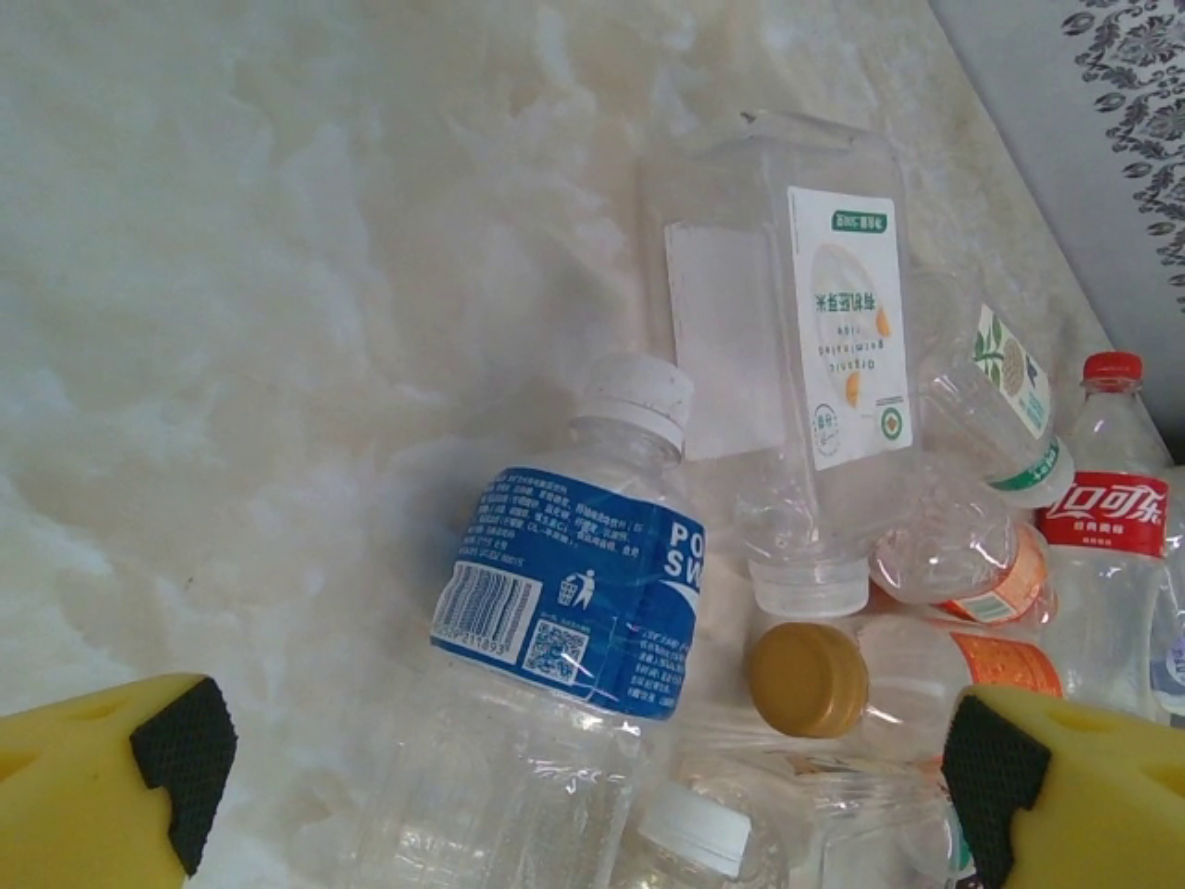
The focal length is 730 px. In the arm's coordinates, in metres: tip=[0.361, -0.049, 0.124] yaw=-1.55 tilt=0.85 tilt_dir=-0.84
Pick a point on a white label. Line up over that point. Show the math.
White label: pixel (854, 330)
Spot straight below the gripper: (293, 608)
Gap right in the picture ≈ 0.160 m
Gap up in the picture ≈ 0.083 m
Picture right, in the arm's axes = (cos(yaw), sin(yaw)) = (cos(-1.55), sin(-1.55)) = (0.021, -1.000)
Picture up, in the arm's axes = (-sin(yaw), cos(yaw)) = (1.000, 0.021)
Move = gap right × picture right + gap up × picture up = 0.160 × (0.021, -1.000) + 0.083 × (1.000, 0.021) = (0.086, -0.158) m
Goal = tip + move = (0.361, -0.049) + (0.086, -0.158) = (0.447, -0.207) m
Distance to move = √(0.086² + (-0.158)²) = 0.180 m
Lined up before moving (within 0.02 m)? 0.180 ≥ 0.02, so no
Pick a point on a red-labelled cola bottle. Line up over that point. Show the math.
Red-labelled cola bottle: pixel (1104, 510)
Spot straight below the gripper: (293, 608)
Gap right in the picture ≈ 0.443 m
Gap up in the picture ≈ 0.020 m
Picture right, in the arm's axes = (cos(yaw), sin(yaw)) = (cos(-1.55), sin(-1.55)) = (0.021, -1.000)
Picture up, in the arm's axes = (-sin(yaw), cos(yaw)) = (1.000, 0.021)
Move = gap right × picture right + gap up × picture up = 0.443 × (0.021, -1.000) + 0.020 × (1.000, 0.021) = (0.029, -0.443) m
Goal = tip + move = (0.361, -0.049) + (0.029, -0.443) = (0.390, -0.492) m
Distance to move = √(0.029² + (-0.443)²) = 0.444 m
Lined up before moving (within 0.02 m)? 0.444 ≥ 0.02, so no
